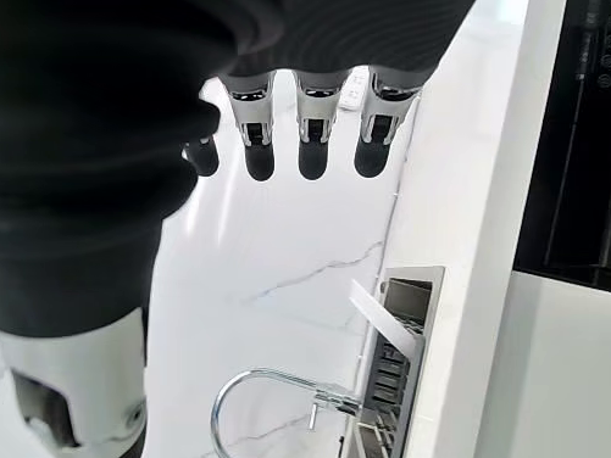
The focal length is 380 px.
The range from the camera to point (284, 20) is 7.0cm.
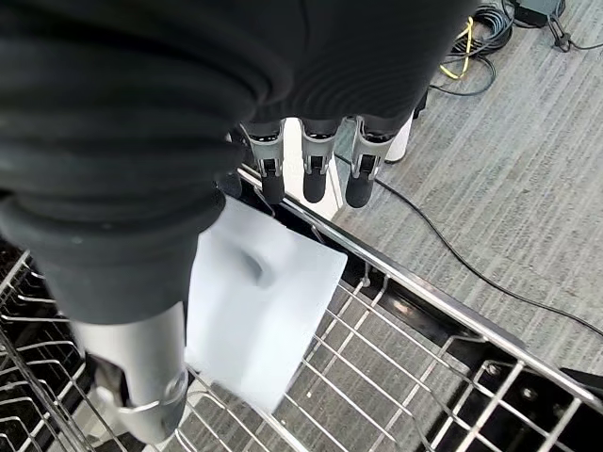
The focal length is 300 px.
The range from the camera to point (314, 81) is 6.7cm.
